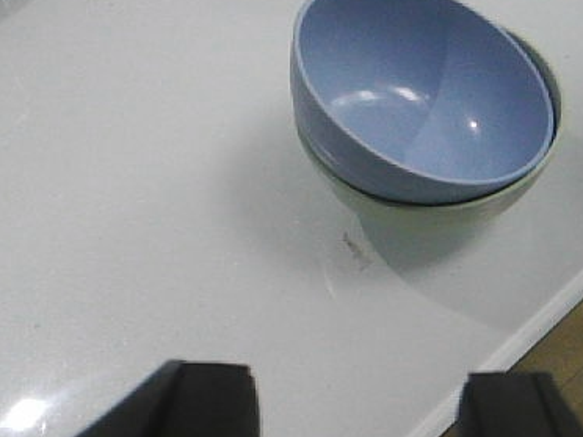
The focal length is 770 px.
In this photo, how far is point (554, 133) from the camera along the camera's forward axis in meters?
0.363

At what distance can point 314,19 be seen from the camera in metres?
0.376

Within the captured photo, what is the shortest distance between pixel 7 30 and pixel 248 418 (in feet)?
1.610

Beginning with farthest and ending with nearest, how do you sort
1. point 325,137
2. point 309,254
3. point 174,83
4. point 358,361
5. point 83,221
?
point 174,83 > point 83,221 > point 309,254 > point 358,361 > point 325,137

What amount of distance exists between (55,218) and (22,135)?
0.228ft

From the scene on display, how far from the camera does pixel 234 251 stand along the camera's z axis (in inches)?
16.15

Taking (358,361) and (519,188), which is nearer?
(519,188)

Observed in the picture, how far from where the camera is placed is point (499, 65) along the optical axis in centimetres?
40.6

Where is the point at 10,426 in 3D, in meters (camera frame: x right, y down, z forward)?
(-0.130, 0.097, 0.371)

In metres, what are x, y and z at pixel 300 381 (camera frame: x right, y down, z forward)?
(0.004, 0.077, 0.364)

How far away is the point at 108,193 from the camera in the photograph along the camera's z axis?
0.444m

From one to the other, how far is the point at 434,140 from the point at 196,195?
13.5cm

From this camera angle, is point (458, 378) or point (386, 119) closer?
point (458, 378)

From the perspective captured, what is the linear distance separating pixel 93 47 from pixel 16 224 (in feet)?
0.455

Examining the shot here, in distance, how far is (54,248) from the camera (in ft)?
1.397

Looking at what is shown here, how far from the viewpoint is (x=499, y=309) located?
371 mm

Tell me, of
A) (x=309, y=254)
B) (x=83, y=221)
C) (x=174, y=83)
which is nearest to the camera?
(x=309, y=254)

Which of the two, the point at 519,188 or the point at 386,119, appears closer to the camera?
the point at 519,188

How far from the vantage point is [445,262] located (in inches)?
15.35

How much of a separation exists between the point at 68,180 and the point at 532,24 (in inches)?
11.72

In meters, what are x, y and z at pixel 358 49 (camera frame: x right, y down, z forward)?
(0.036, -0.090, 0.412)

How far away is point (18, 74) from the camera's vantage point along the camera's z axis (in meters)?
0.508

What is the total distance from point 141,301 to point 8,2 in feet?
0.876
